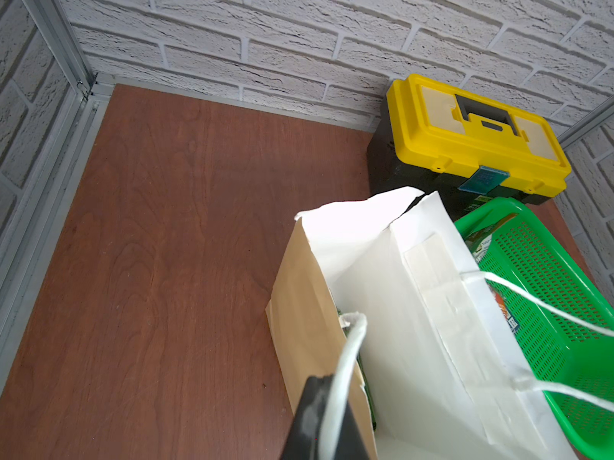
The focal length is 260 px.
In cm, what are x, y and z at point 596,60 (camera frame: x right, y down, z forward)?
(64.5, -35.4, 53.0)

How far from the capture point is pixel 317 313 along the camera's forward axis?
192 millimetres

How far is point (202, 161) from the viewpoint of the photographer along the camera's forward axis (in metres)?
0.495

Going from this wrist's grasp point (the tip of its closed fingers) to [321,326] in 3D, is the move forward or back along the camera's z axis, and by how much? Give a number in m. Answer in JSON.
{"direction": "forward", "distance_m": 0.093}

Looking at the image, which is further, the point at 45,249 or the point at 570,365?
the point at 570,365

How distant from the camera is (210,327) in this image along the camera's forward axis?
0.376 metres

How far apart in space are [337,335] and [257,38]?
54.0 cm

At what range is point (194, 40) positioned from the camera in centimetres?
50.7

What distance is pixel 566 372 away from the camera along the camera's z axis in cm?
47.8

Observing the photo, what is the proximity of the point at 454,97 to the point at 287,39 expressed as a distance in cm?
33.0

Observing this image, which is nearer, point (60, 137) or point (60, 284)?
point (60, 284)

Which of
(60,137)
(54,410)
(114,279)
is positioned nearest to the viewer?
(54,410)

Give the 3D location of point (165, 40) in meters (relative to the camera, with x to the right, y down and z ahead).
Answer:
(-0.261, -0.332, 0.509)

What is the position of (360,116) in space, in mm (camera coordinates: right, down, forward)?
(139, -267, 646)

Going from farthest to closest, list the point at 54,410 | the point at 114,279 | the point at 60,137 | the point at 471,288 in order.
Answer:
the point at 60,137, the point at 114,279, the point at 54,410, the point at 471,288

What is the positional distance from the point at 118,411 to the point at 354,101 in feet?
2.172

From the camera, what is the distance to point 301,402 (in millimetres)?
78

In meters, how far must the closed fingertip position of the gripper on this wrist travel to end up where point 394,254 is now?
0.173

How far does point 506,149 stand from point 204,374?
580mm

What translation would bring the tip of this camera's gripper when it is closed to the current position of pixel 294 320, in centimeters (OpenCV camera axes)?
(-1.8, 2.9, 15.2)

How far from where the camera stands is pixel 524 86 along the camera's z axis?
58.0 cm

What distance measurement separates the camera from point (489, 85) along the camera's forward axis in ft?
1.892

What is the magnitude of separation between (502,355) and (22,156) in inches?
25.70

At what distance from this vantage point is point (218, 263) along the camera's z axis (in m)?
0.417

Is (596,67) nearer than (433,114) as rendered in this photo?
No

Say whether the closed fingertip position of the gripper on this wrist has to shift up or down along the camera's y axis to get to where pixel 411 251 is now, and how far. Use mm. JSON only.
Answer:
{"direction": "up", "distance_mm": 33}

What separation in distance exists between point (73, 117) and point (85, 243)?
258 mm
